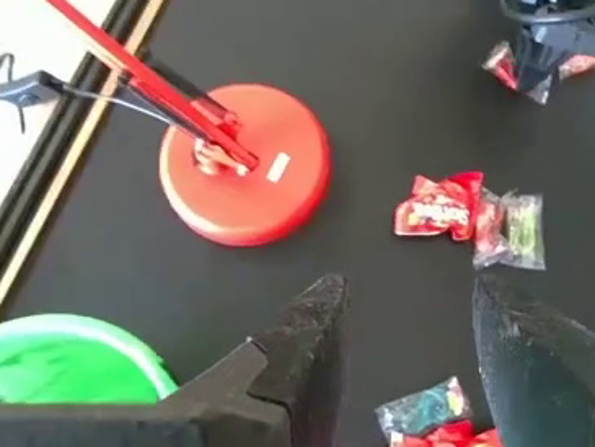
* **depth order point 452,46 vs point 569,426 - farther:** point 452,46
* **distance between point 569,426 and point 452,46:** 522 mm
* **point 506,407 or point 263,266 in front:** point 506,407
